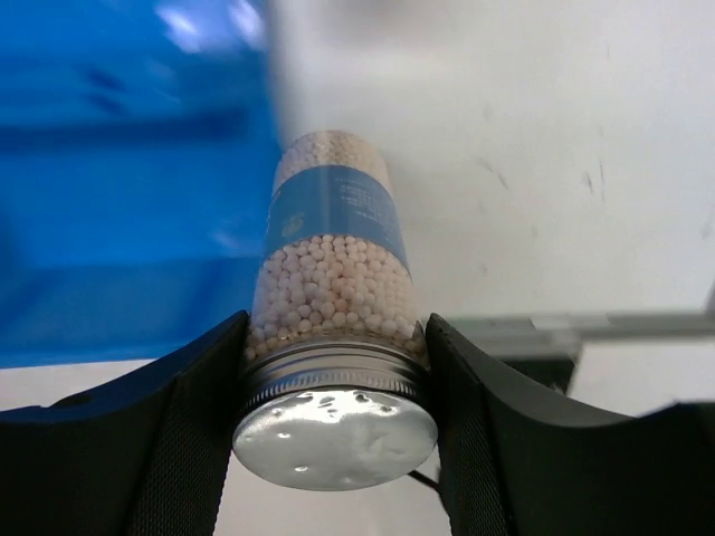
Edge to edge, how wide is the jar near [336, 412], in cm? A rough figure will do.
I'd put it at 5 cm.
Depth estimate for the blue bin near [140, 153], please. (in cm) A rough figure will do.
Around 32 cm.
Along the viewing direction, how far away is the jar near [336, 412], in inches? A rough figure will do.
4 in, roughly.
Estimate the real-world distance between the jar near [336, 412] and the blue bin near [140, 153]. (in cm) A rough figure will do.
About 29 cm.
